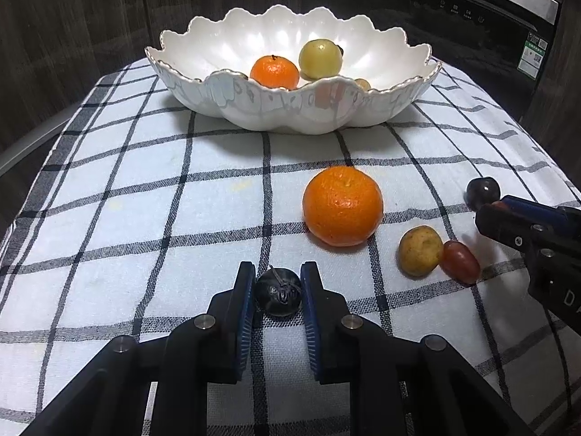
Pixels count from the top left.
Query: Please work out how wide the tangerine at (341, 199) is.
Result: Around 43 millimetres.
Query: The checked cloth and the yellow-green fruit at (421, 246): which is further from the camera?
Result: The checked cloth.
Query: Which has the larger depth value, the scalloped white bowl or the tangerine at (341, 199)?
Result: The scalloped white bowl.
